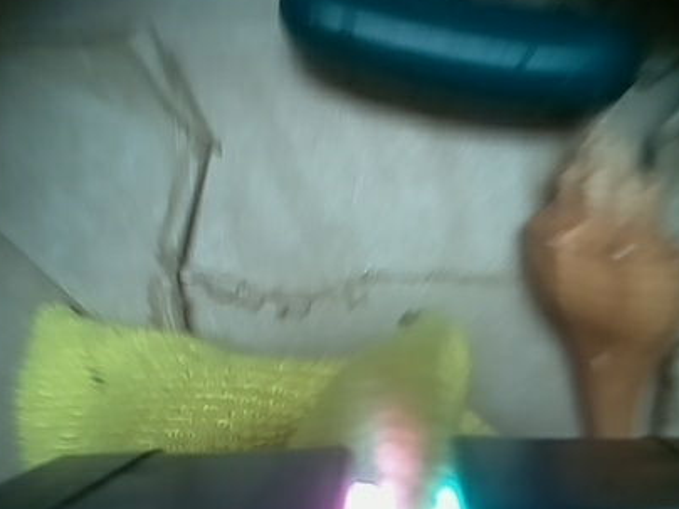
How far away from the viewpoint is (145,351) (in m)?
0.113

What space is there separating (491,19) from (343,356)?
0.076 meters

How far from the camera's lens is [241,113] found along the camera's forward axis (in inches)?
4.87

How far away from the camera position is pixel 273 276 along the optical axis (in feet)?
0.400

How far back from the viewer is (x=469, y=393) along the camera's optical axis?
12.0 centimetres

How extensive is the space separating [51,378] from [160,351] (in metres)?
0.026

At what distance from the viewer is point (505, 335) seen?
121 millimetres

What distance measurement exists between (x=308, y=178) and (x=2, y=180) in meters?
0.067

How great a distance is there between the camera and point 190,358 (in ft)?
0.366

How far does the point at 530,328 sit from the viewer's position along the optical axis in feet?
0.397

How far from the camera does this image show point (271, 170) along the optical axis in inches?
4.85

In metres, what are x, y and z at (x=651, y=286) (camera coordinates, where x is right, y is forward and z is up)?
(0.059, 0.100, -0.006)

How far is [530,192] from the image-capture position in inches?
4.84

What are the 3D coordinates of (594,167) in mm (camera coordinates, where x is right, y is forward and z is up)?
(50, 107, 17)

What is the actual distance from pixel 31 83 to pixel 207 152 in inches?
1.64

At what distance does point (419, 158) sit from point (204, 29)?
0.180 feet

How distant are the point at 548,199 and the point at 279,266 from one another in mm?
62

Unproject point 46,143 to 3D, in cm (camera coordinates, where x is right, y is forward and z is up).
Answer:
(-6.4, 12.3, 2.4)
